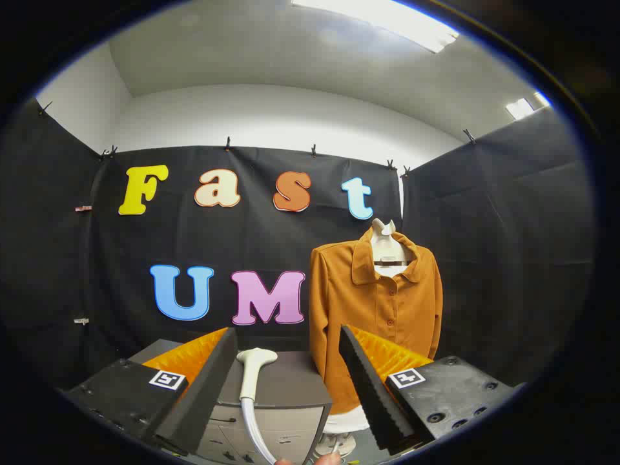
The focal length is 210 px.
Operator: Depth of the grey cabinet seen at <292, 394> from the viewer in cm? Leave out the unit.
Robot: 33.7
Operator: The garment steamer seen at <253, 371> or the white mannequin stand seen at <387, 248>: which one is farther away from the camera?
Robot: white mannequin stand
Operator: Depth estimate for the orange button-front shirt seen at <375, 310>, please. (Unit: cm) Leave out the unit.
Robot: 48.0
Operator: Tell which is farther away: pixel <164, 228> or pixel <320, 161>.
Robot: pixel <320, 161>
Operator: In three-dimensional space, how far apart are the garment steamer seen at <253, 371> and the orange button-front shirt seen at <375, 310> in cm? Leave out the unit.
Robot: 35.6
